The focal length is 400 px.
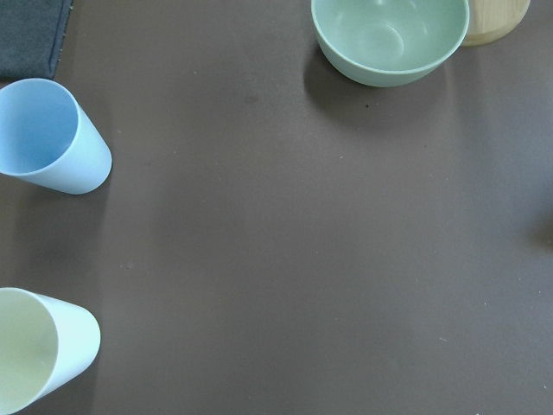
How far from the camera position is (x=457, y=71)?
0.386m

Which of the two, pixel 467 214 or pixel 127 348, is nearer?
pixel 127 348

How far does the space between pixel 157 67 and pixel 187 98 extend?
0.150 ft

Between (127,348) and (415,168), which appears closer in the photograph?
(127,348)

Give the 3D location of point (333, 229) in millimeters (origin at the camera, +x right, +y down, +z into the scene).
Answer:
(48, 20, 348)

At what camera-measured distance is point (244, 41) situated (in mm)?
397

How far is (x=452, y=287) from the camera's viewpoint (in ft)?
1.097

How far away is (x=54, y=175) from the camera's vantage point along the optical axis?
29.1 cm

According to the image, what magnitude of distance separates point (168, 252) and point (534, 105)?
364mm

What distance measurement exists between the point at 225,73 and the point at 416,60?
17.9 cm

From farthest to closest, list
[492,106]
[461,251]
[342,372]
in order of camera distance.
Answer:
[492,106]
[461,251]
[342,372]

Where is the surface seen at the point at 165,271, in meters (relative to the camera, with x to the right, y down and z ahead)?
(-0.095, 0.055, 0.340)

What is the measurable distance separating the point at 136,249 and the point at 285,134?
0.550ft

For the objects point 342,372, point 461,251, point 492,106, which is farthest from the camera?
point 492,106

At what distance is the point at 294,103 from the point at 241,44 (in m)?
0.083

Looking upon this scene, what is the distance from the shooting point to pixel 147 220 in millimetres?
352

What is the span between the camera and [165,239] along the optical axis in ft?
1.139

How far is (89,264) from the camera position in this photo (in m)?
0.342

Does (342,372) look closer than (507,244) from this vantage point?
Yes

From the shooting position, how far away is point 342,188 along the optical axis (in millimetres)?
357

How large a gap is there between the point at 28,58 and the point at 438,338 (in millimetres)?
449

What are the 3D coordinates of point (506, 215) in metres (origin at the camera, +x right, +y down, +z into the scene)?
(0.201, 0.008, 0.350)

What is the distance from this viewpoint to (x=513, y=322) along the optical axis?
12.86 inches
